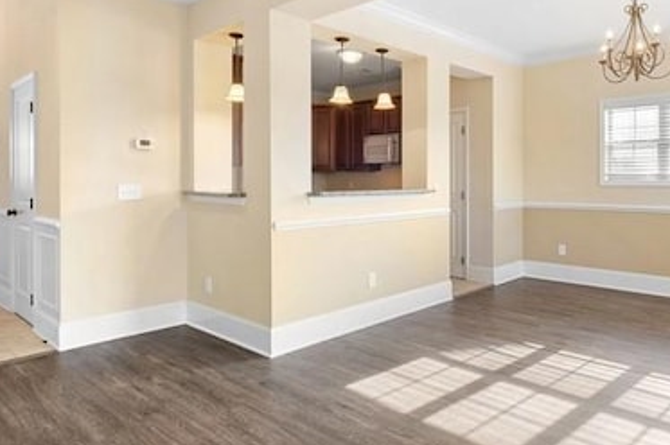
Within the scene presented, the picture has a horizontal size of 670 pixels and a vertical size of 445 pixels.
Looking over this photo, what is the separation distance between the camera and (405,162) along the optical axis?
17.2 feet

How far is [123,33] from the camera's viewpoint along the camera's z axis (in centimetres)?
428

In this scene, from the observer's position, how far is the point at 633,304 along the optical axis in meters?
4.80

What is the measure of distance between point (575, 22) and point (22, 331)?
18.8ft

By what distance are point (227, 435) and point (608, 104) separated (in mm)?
5186

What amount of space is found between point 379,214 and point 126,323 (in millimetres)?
2239

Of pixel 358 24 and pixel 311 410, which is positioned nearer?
pixel 311 410

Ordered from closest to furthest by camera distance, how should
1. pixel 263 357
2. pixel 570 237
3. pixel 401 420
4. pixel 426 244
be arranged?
pixel 401 420 → pixel 263 357 → pixel 426 244 → pixel 570 237

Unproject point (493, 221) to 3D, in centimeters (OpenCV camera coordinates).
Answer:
(192, -1, 587)

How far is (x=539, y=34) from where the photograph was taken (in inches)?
199

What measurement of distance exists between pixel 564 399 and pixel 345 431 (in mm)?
1276

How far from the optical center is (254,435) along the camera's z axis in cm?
272

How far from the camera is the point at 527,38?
5221 mm

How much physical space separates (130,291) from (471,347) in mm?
2797

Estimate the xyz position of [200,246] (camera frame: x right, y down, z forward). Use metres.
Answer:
(-1.11, 0.19, 4.60)

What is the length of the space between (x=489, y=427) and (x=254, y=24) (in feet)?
10.3

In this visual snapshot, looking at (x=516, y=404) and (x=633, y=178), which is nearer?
(x=516, y=404)

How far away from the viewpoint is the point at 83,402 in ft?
10.7

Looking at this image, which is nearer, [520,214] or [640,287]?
[640,287]

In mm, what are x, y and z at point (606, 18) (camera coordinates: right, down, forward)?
(2646, -1989, 4406)

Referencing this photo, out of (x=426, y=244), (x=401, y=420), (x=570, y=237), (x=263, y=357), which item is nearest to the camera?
(x=401, y=420)

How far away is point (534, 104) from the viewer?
6089 millimetres

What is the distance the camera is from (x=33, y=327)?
483 cm
